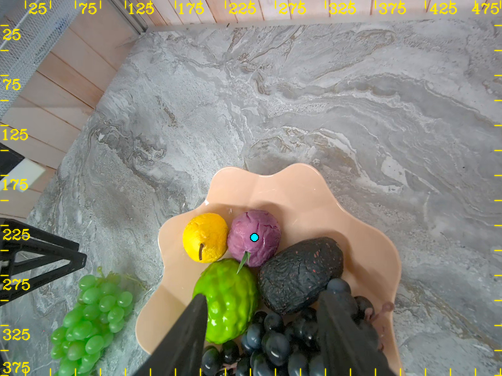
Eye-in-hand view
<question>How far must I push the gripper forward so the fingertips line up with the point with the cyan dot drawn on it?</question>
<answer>Around 100 mm.</answer>
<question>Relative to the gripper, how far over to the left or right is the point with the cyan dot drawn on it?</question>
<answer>Left 4 mm.</answer>
